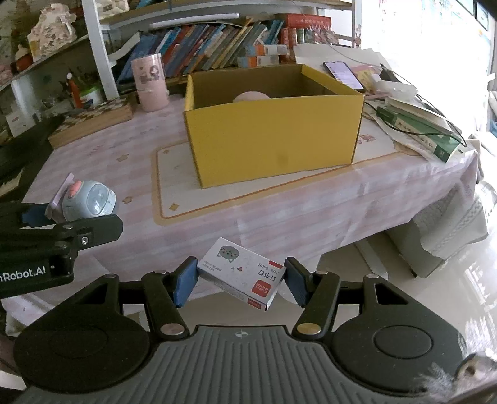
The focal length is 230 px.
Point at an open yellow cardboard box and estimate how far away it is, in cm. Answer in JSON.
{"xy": [273, 137], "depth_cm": 28.1}
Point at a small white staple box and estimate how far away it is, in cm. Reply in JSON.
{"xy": [245, 273], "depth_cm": 13.1}
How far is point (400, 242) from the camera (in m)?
0.908
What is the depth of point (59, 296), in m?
0.292
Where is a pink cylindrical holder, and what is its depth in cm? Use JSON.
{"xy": [151, 82], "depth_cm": 52.5}
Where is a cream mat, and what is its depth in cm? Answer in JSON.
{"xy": [177, 186], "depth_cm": 33.1}
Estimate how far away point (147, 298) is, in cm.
7.3
